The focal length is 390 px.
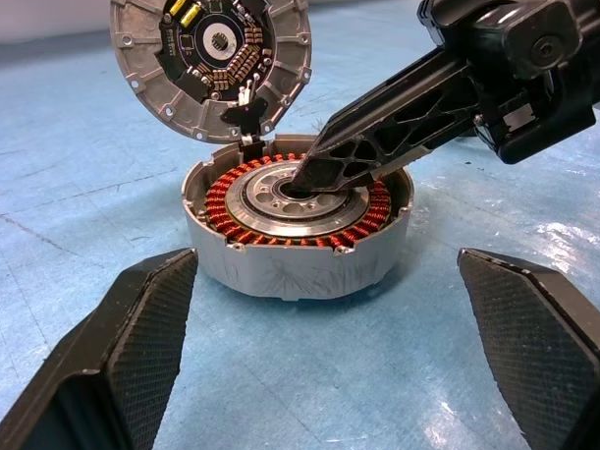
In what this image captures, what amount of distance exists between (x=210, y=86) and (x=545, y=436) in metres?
0.181

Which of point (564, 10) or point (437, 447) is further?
point (437, 447)

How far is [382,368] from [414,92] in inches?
3.66

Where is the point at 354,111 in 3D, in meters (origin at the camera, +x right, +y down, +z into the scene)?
(0.020, -0.041, 0.142)

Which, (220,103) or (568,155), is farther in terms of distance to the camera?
(568,155)

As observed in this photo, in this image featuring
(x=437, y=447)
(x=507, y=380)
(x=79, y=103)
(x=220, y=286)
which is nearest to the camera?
(x=507, y=380)

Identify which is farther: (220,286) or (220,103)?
(220,103)

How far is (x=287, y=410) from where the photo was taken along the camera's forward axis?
0.119 metres

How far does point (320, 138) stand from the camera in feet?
0.496

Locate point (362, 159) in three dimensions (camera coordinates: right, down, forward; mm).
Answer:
(23, -24, 142)

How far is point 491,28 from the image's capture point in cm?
10.0

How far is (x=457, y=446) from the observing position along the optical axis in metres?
0.110

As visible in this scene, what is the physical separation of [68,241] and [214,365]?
0.107 meters

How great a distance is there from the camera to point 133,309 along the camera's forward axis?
70 millimetres

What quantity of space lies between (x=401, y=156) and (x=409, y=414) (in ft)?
0.279

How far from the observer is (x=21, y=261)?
17.2cm

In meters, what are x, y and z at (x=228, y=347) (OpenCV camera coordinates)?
(-0.026, 0.044, 0.137)

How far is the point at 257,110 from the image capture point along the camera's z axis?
195 millimetres

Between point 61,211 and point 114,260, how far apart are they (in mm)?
59

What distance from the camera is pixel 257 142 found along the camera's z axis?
0.649 ft

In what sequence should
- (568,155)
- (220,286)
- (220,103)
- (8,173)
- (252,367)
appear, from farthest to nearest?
(568,155)
(8,173)
(220,103)
(220,286)
(252,367)

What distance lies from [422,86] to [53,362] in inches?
4.86

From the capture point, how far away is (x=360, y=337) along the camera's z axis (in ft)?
0.464
